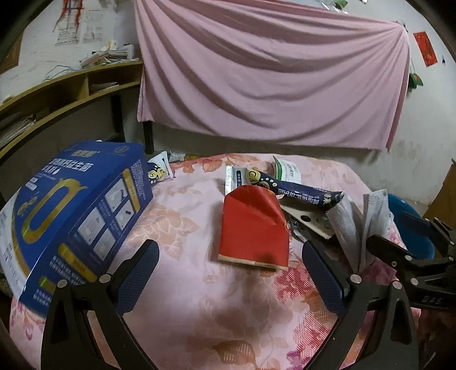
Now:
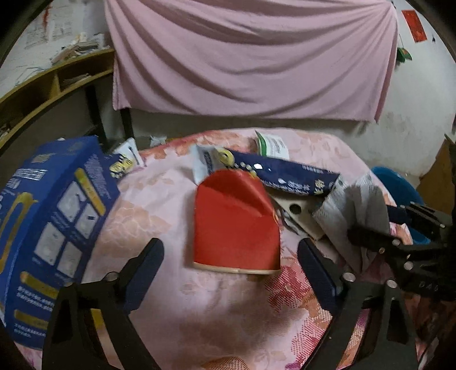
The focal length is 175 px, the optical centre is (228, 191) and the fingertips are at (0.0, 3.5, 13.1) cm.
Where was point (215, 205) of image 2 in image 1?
[239, 212]
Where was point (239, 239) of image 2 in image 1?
[257, 240]
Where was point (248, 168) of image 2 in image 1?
[267, 186]
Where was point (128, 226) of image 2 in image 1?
[161, 224]
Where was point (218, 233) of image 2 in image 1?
[240, 233]
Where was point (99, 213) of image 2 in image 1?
[135, 210]
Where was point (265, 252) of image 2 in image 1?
[276, 253]
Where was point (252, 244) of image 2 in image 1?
[266, 246]
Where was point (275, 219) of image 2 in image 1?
[286, 228]
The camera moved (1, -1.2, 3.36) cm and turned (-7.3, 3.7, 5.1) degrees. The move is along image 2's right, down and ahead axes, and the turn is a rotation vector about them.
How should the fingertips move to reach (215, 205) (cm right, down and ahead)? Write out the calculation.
In image 1: (239, 212)
Lens distortion: small
With the camera's turn undone = (239, 212) rotated by (7.3, -3.7, -5.1) degrees = (228, 189)
Disparity in y = 189 - 205 = -16 px
Pixels from centre = 189 - 191 = -2 px
Depth = (focal length × move down - pixels from centre × move ahead) / disparity = (175 × (-1.2) - (-2) × 3.36) / (-16) = (-210 - (-6.72)) / (-16) = -203.28 / (-16) = 12.7 cm
Right of the camera = (x - centre x) × depth / focal length = (215 - 228) × 12.7 / 175 = -0.9 cm
Down from the camera = (y - centre y) × depth / focal length = (205 - 191) × 12.7 / 175 = 1.0 cm
Offset = (right, down, depth) - fingertips = (-0.9, 1.0, 12.7) - (0.0, 3.5, 13.1) = (-0.9, -2.5, -0.4) cm
Would closing now pinch that exact spot? no
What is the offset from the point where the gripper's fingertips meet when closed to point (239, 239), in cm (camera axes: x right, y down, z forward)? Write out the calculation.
In image 1: (257, 240)
Lens distortion: small
With the camera's turn undone = (257, 240) rotated by (7.3, -3.7, -5.1) degrees = (248, 214)
Disparity in y = 214 - 239 = -25 px
Pixels from centre = 214 - 191 = 23 px
Depth = (focal length × move down - pixels from centre × move ahead) / disparity = (175 × (-1.2) - 23 × 3.36) / (-25) = (-210 - 77.28) / (-25) = -287.28 / (-25) = 11.5 cm
Right of the camera = (x - centre x) × depth / focal length = (239 - 228) × 11.5 / 175 = 0.7 cm
Down from the camera = (y - centre y) × depth / focal length = (239 - 191) × 11.5 / 175 = 3.2 cm
Offset = (right, down, depth) - fingertips = (0.7, 3.2, 11.5) - (0.0, 3.5, 13.1) = (0.7, -0.3, -1.6) cm
Would closing now pinch that exact spot? yes
